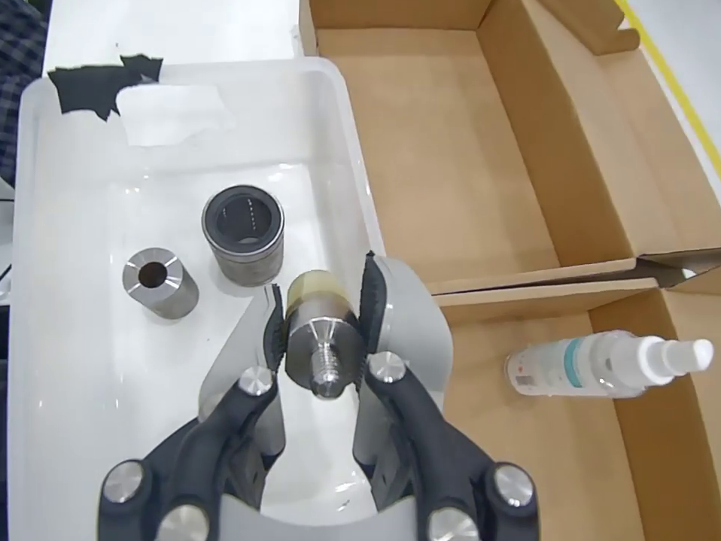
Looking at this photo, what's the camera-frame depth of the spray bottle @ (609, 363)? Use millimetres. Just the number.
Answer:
197
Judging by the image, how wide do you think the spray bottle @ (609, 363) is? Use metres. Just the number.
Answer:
0.039
